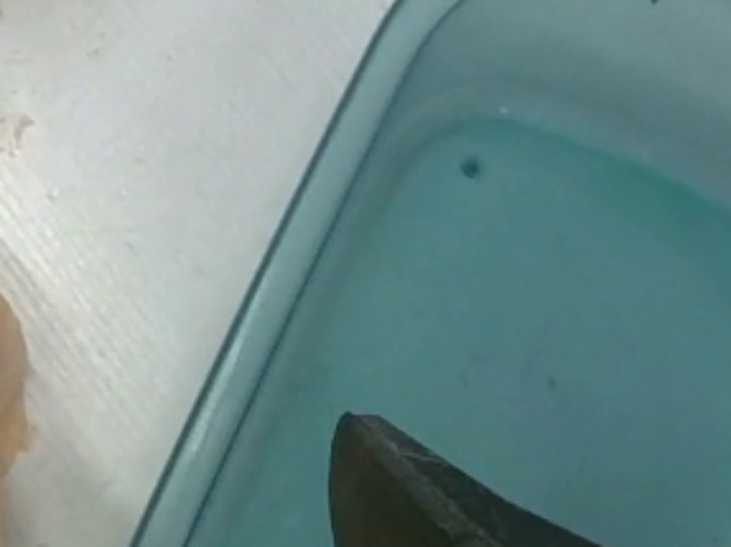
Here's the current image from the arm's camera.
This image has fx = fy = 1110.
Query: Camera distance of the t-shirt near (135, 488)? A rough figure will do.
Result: Not in view
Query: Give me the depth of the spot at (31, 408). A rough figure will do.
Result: About 37 centimeters
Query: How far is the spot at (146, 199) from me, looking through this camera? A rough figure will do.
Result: About 40 centimeters
